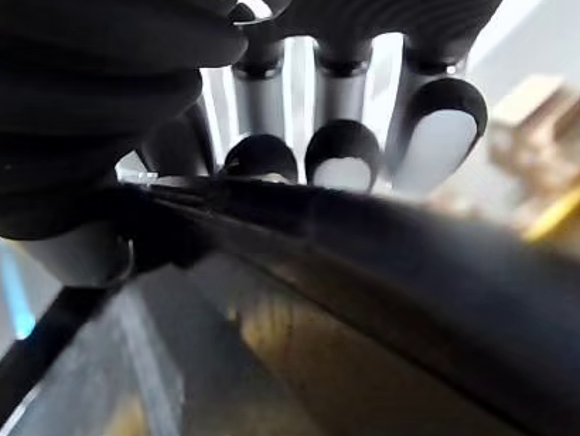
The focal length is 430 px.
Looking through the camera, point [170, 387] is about 6.9 centimeters away.
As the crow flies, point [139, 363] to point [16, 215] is 3.2 centimeters.
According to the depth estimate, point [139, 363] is 7.4 centimeters from the camera.
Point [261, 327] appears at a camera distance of 6.1 centimeters.
